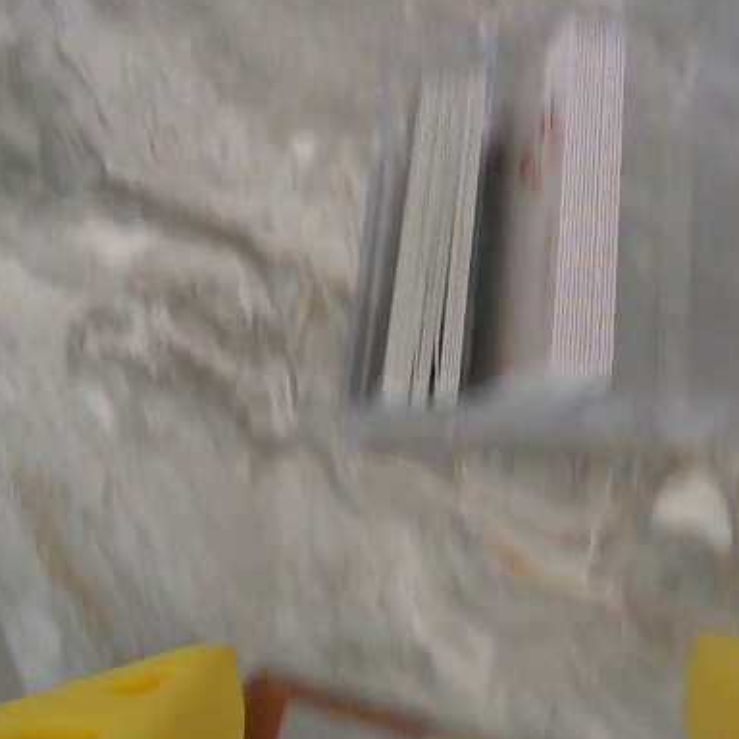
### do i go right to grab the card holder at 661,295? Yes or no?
yes

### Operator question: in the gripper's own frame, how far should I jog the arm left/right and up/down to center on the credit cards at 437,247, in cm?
left 0.5 cm and up 2.7 cm

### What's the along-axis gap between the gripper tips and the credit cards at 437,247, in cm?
10.4 cm

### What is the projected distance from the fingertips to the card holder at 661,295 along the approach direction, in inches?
5.5 in

